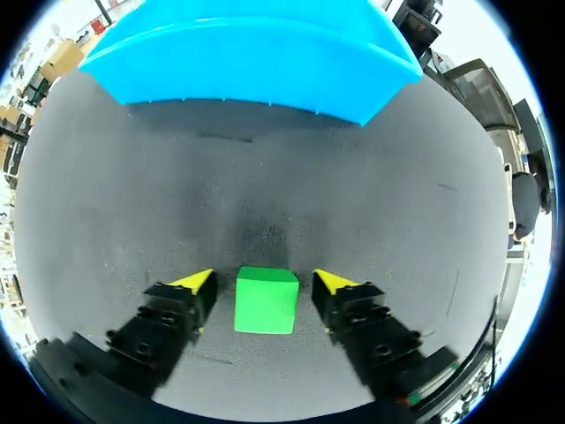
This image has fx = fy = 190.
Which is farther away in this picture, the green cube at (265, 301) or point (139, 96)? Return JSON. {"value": "point (139, 96)"}
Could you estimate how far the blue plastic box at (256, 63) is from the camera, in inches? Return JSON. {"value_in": 3.1}
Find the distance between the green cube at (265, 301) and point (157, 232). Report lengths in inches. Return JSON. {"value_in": 3.0}
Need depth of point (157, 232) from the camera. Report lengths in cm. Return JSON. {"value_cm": 10.0}
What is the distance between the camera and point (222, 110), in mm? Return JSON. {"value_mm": 112}
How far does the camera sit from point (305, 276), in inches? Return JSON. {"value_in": 4.0}
